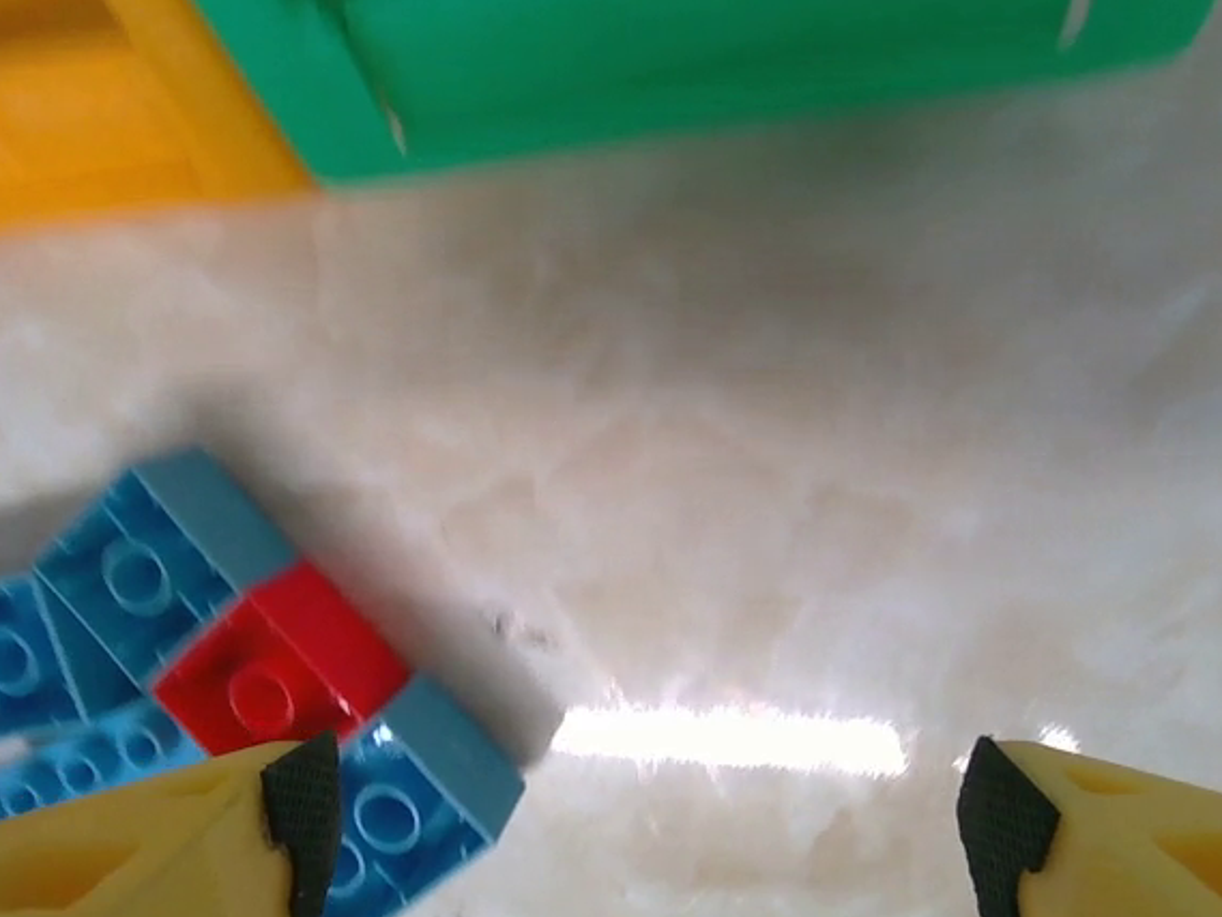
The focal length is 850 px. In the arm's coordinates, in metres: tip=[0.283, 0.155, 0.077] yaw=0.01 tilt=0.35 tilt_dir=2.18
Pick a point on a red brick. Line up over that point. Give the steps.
Red brick: at (278, 671)
Where the gripper would land: (716, 592)
Offset right in the picture ≈ -0.078 m
Offset up in the picture ≈ -0.012 m
Picture right, in the arm's axes = (cos(yaw), sin(yaw)) = (cos(0.01), sin(0.01)) = (1.000, 0.010)
Picture up, in the arm's axes = (-sin(yaw), cos(yaw)) = (-0.010, 1.000)
Move = offset right × picture right + offset up × picture up = -0.078 × (1.000, 0.010) + (-0.012) × (-0.010, 1.000) = (-0.078, -0.013) m
Target = tip + move = (0.283, 0.155) + (-0.078, -0.013) = (0.205, 0.142) m
Distance to move = √((-0.078)² + (-0.013)²) = 0.079 m
Lined up already (within 0.02 m)? 0.079 ≥ 0.02, so no
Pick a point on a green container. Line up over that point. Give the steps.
Green container: at (707, 48)
Where the gripper would land: (716, 592)
Offset right in the picture ≈ 0.002 m
Offset up in the picture ≈ 0.085 m
Picture right, in the arm's axes = (cos(yaw), sin(yaw)) = (cos(0.01), sin(0.01)) = (1.000, 0.010)
Picture up, in the arm's axes = (-sin(yaw), cos(yaw)) = (-0.010, 1.000)
Move = offset right × picture right + offset up × picture up = 0.002 × (1.000, 0.010) + 0.085 × (-0.010, 1.000) = (0.001, 0.085) m
Target = tip + move = (0.283, 0.155) + (0.001, 0.085) = (0.284, 0.240) m
Distance to move = √(0.001² + 0.085²) = 0.085 m
Lined up already (within 0.02 m)? 0.085 ≥ 0.02, so no
